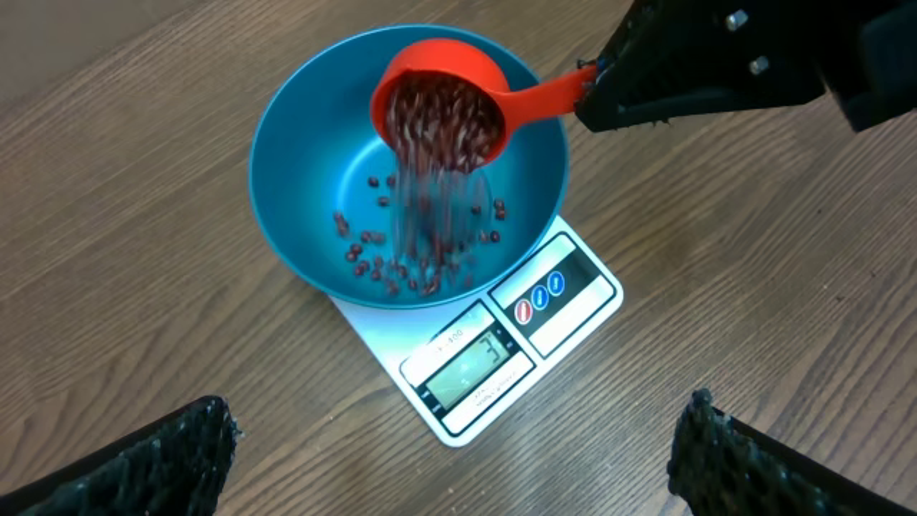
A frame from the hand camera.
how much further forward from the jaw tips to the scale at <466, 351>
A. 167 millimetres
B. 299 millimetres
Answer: A
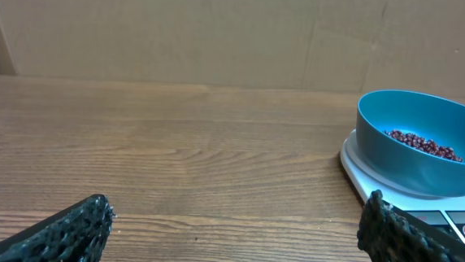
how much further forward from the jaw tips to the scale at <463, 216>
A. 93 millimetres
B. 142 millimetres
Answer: B
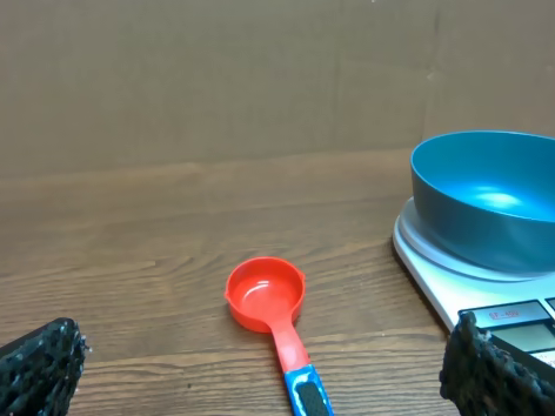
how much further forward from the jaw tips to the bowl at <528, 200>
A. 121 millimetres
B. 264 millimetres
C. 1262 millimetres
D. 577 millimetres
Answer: B
